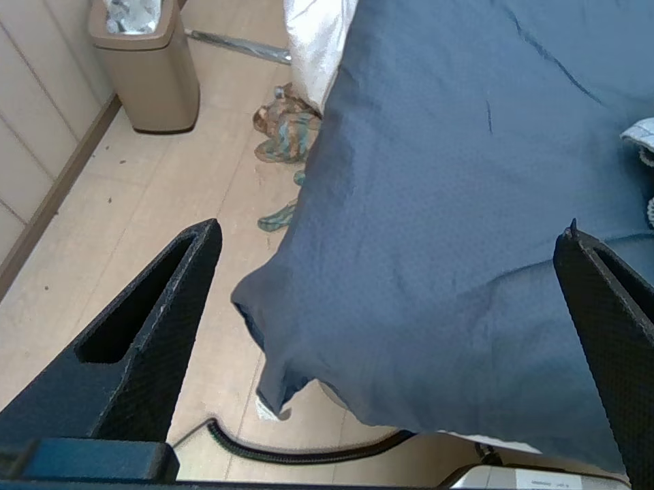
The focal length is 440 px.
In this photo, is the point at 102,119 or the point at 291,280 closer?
the point at 291,280

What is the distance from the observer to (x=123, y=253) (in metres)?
1.242

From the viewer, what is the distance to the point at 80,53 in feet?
4.167

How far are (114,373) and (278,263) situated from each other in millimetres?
397

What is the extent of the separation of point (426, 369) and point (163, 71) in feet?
3.755

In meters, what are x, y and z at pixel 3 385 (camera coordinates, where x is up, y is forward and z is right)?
(-0.331, 1.066, -0.761)

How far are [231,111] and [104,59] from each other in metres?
0.408

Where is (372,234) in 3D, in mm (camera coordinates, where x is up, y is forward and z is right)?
(11, 439, 46)

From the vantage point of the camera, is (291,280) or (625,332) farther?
(291,280)

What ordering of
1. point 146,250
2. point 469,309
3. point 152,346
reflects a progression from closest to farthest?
point 152,346
point 469,309
point 146,250

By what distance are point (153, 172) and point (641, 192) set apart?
4.209ft

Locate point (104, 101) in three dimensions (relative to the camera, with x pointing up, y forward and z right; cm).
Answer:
(45.2, 141.8, -69.6)

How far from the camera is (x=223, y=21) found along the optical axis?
1713 mm

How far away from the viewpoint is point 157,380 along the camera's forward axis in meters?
0.089

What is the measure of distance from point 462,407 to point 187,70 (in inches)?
48.49

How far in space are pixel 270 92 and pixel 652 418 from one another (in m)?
1.601

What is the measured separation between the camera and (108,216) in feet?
4.265

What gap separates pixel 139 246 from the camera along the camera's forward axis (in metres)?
1.255

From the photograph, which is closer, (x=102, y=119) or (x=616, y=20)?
(x=616, y=20)

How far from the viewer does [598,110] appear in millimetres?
506

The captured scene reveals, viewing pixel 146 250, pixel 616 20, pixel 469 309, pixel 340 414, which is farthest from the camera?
pixel 146 250

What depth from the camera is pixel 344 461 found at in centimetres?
96.3

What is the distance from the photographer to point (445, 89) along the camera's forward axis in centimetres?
52.6
